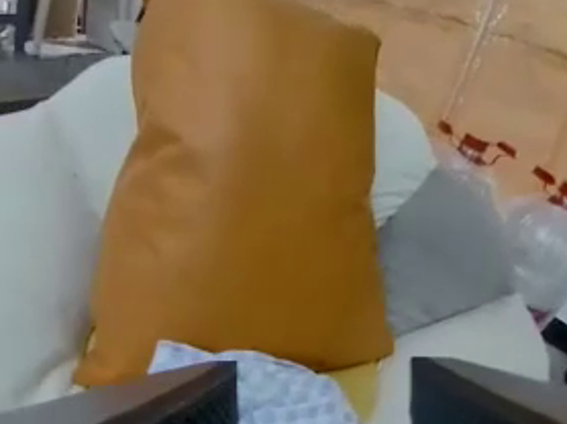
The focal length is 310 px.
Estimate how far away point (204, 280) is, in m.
0.262
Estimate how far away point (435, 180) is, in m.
0.554
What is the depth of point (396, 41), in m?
0.907
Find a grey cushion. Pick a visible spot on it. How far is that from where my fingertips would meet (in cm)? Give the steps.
Where the fingertips would meet: pixel (343, 346), depth: about 11.0 cm
Grey cushion: pixel (443, 251), depth: about 50.0 cm
Forward = object depth - fingertip depth = 50.0 - 11.0 = 39.0 cm
Right of the fingertips: about 19.9 cm
Down from the fingertips: about 2.5 cm
Straight-line distance = sqrt(forward^2 + right^2 + down^2) = sqrt(39.0^2 + 19.9^2 + 2.5^2) = 43.9 cm
